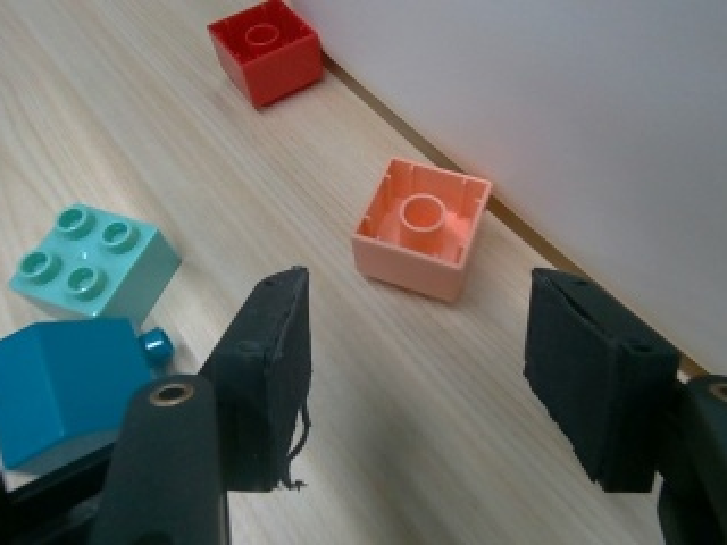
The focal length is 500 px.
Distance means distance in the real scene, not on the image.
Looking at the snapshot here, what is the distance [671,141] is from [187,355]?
0.433 feet

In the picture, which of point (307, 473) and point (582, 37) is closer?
point (582, 37)

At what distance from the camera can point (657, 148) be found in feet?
0.31

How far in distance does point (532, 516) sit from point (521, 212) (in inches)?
3.23

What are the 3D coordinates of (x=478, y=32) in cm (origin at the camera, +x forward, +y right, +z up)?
(11.6, 2.7, 5.7)

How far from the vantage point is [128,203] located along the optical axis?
0.581 feet

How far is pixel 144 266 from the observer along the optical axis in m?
0.15

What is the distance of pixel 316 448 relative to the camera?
13.0 centimetres

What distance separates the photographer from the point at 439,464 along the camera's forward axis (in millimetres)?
125

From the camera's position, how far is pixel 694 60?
0.08m

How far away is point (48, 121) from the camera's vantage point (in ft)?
0.66

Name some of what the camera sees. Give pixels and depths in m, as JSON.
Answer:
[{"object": "orange block", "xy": [421, 230], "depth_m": 0.135}, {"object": "bin wall", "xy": [632, 137], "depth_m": 0.097}]

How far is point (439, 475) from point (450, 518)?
0.01 meters

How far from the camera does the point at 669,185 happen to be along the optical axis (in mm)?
97

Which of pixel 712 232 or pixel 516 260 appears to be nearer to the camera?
pixel 712 232

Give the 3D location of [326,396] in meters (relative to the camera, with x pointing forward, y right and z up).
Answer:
(0.137, -0.010, -0.034)

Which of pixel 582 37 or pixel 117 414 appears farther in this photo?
pixel 117 414

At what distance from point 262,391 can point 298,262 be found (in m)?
0.09
